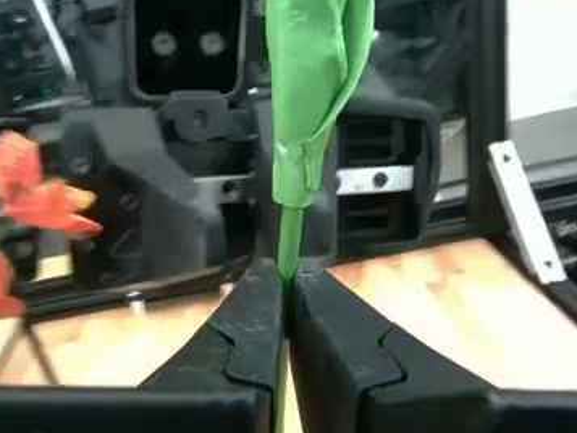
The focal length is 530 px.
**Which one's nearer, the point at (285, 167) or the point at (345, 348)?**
Going with the point at (345, 348).

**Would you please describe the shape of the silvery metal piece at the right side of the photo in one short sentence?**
It is a long, narrow, straight bar.

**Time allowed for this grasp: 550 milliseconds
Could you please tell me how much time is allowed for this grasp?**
550 milliseconds

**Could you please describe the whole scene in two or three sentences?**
Black gripper fingers at the bottom hold a thin green stem with a broad, leaf-like green part above it. Something orange-red that looks like petals or leaves is at the left. Behind them are a light wood-coloured surface and dark machinery with some silvery metal parts.

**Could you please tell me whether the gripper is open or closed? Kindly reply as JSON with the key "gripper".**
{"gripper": "closed"}

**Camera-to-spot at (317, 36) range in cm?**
8.8 centimetres.

